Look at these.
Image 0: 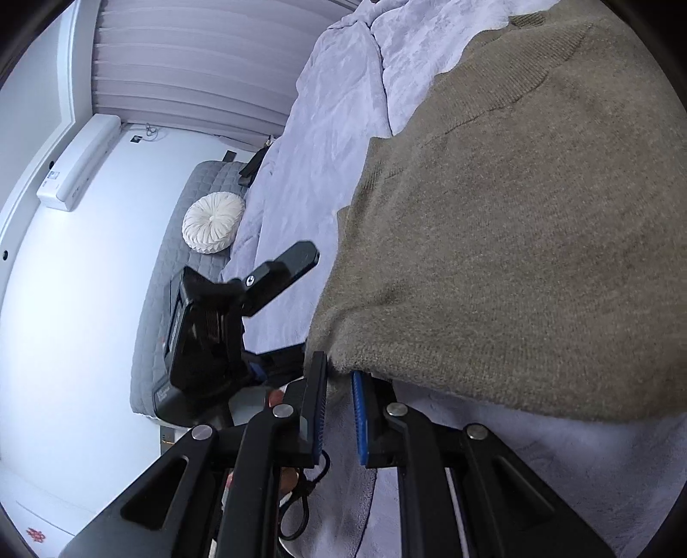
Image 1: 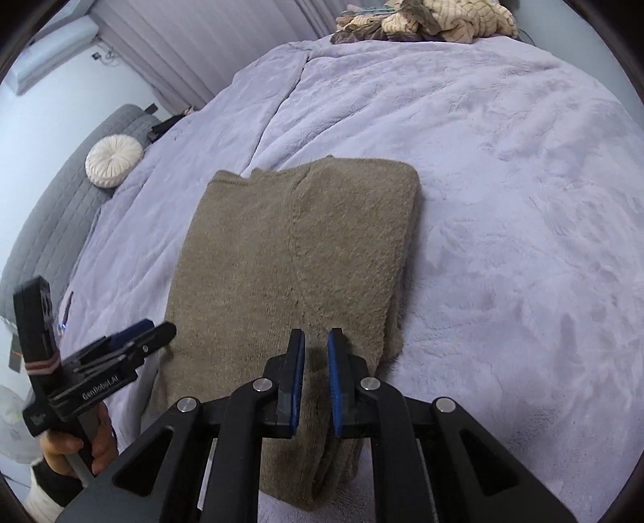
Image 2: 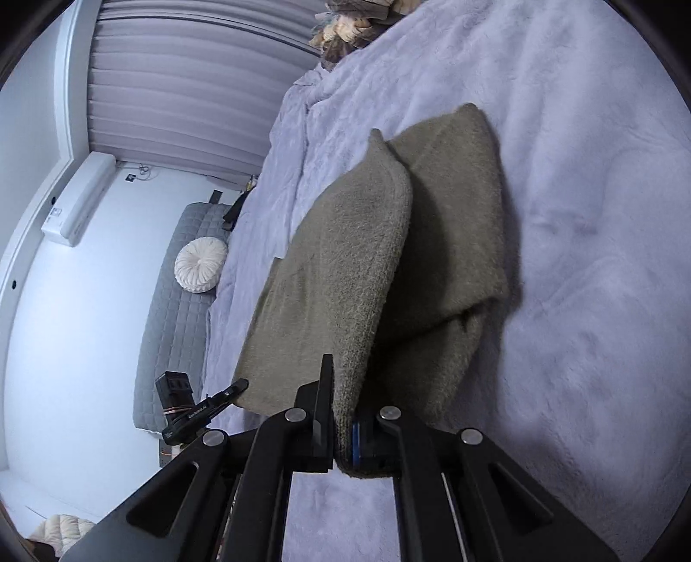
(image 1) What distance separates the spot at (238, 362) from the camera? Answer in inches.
5.5 inches or so.
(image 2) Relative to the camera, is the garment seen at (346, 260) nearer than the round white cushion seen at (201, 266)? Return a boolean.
true
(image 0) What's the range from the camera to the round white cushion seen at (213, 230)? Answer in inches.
Approximately 47.3 inches.
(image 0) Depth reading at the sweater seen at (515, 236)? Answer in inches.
I'd say 4.3 inches.
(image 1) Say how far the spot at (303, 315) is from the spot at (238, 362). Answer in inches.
About 2.0 inches.
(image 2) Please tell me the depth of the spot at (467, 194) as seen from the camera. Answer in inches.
The camera is 5.4 inches from the spot at (467, 194).
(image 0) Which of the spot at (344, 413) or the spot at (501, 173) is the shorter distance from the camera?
the spot at (501, 173)
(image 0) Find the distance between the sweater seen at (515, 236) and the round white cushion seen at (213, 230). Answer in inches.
~52.5 inches
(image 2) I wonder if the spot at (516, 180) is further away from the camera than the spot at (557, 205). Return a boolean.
true
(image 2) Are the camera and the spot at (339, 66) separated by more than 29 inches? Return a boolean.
false
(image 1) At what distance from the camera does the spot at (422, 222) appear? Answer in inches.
Maybe 6.5 inches.
